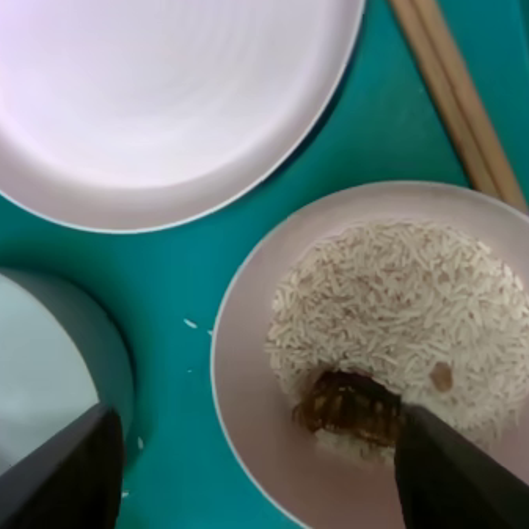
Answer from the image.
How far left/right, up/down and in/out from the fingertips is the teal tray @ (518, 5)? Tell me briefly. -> 0.089 metres right, 0.074 metres up and 0.122 metres forward, gripper frame.
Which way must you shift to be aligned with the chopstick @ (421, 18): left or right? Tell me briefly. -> Right, judging by the image.
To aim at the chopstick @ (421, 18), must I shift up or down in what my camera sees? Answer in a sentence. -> That's a move up.
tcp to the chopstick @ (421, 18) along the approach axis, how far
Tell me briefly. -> 0.124 metres forward.
